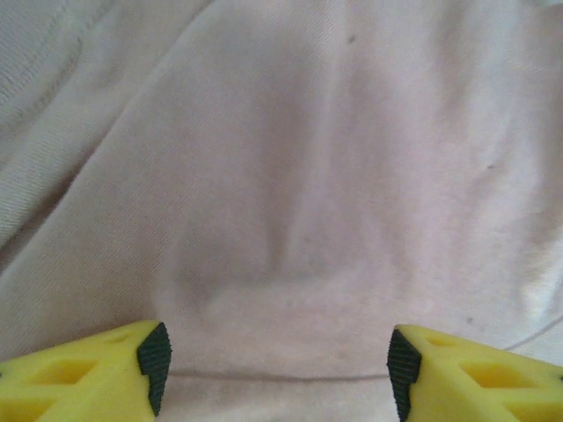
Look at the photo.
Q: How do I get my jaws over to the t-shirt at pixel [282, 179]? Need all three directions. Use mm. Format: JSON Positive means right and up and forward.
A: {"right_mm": 1, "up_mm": 31, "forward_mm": 40}
